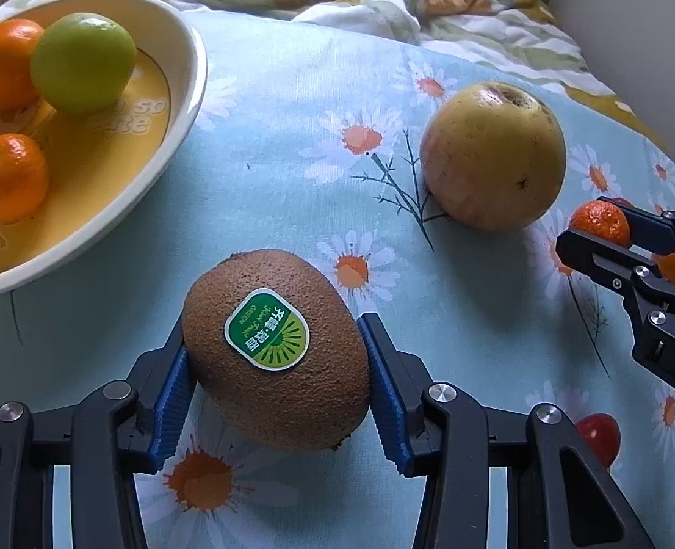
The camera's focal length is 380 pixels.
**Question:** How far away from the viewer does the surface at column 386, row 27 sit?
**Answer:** The distance from the camera to the surface at column 386, row 27 is 0.427m.

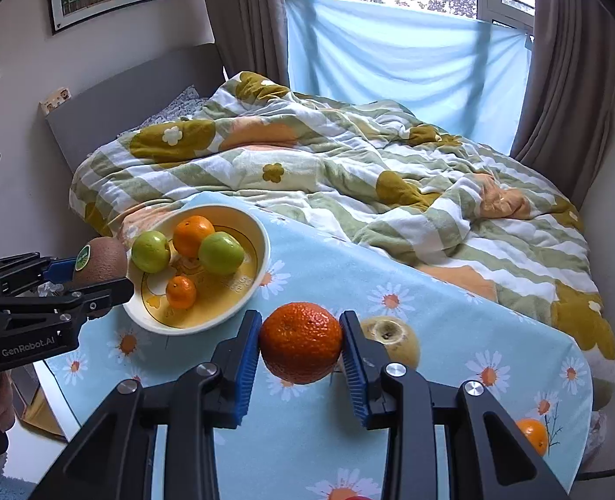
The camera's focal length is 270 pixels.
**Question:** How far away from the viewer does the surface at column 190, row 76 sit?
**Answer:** The distance from the camera to the surface at column 190, row 76 is 1.172m.

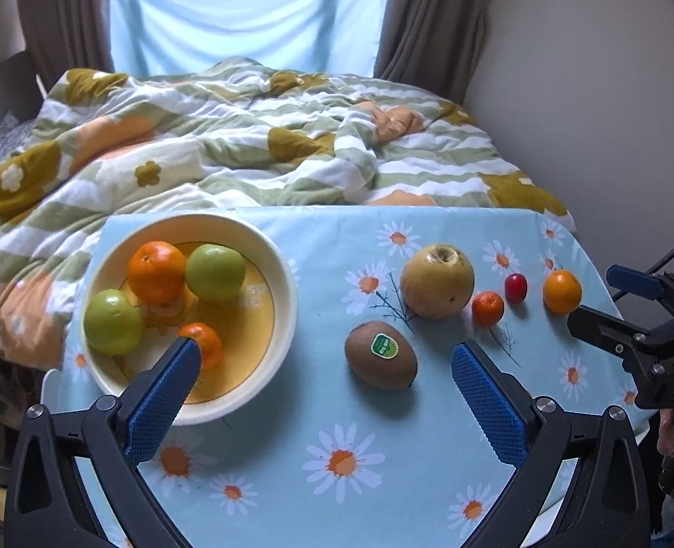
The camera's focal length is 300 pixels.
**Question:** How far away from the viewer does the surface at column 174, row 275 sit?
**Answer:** The distance from the camera to the surface at column 174, row 275 is 0.221m.

